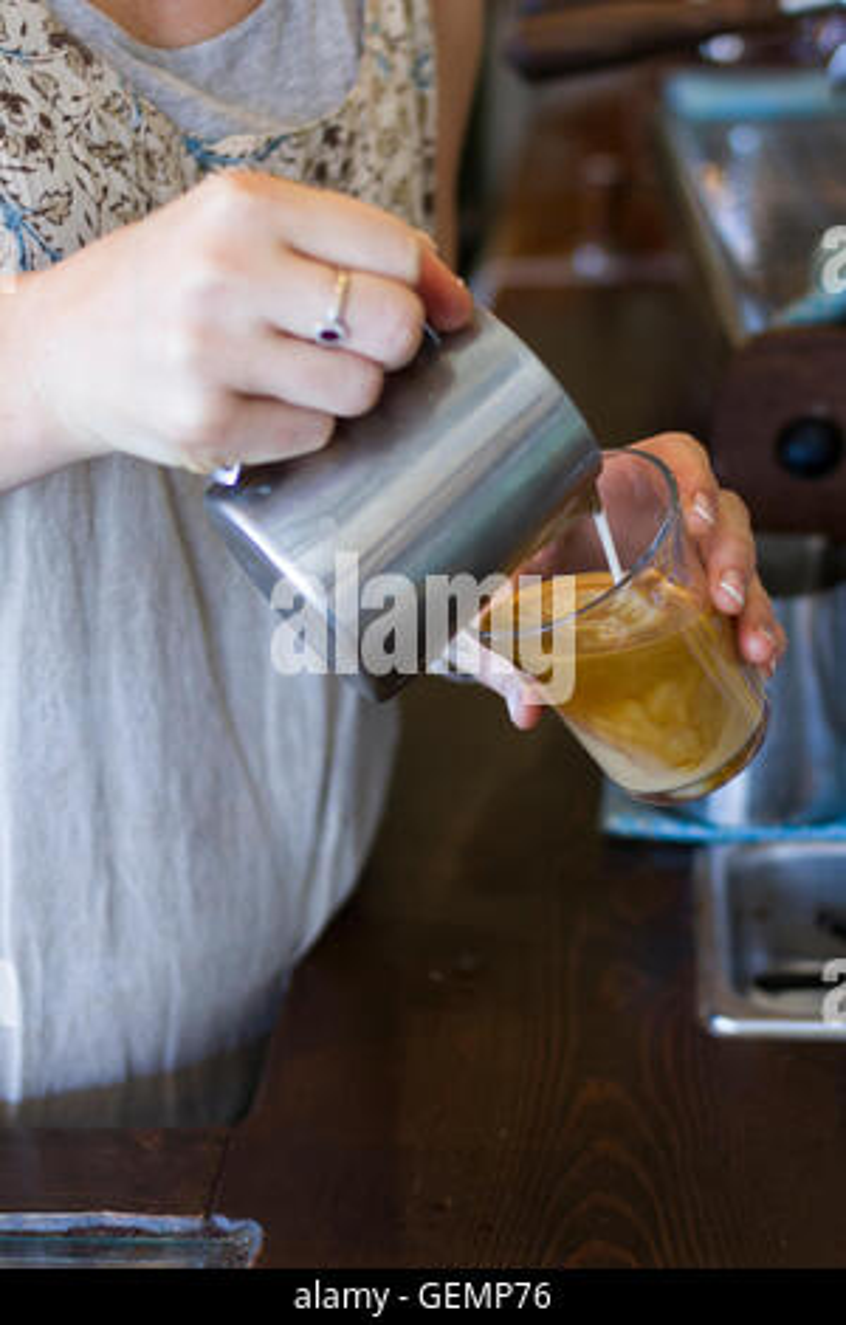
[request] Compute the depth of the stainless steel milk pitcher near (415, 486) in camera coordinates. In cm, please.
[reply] Estimated at 56.2 centimetres.
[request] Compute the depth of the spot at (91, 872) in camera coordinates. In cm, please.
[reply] Estimated at 72.4 centimetres.
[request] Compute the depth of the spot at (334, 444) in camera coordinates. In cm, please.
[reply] Estimated at 55.9 centimetres.
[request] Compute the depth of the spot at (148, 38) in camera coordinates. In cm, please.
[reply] Estimated at 68.8 centimetres.
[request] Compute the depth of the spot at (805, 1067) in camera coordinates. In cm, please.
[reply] Estimated at 72.3 centimetres.
